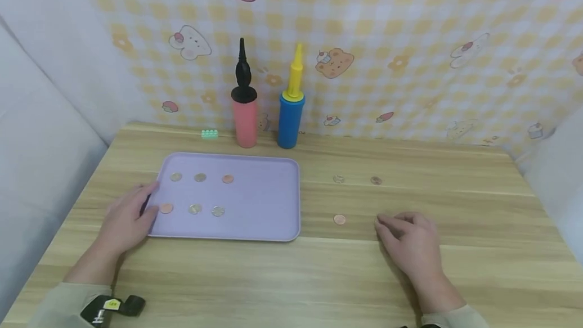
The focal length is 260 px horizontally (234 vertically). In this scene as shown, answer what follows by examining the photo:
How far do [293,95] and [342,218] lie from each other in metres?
0.294

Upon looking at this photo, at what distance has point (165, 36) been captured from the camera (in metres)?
0.459

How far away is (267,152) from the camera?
0.646 meters

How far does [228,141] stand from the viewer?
2.124 ft

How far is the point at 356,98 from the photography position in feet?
1.869

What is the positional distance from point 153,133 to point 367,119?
517 mm

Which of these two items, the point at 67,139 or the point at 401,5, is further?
the point at 67,139

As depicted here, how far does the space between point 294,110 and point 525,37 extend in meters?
0.441

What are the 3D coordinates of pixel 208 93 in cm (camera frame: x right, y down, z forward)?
(-18.3, -17.3, 57.5)

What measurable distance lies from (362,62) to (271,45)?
166mm

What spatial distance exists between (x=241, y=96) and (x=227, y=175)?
191 mm

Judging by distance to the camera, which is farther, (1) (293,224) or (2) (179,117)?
(2) (179,117)

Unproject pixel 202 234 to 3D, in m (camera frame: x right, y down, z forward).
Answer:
(-0.166, 0.147, 0.483)

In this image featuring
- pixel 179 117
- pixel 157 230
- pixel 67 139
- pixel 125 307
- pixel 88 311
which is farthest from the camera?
pixel 179 117

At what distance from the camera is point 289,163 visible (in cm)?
61.1

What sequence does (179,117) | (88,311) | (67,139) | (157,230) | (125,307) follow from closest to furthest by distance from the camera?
(88,311) < (125,307) < (157,230) < (67,139) < (179,117)

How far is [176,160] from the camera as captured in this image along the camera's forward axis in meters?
0.590

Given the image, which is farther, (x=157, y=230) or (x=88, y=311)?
(x=157, y=230)

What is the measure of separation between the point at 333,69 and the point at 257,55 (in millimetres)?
143

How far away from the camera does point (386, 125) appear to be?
2.162 ft

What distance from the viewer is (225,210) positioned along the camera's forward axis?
0.524 metres

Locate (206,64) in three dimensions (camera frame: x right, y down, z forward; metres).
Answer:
(-0.165, -0.214, 0.508)

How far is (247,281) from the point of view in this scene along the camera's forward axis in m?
0.441
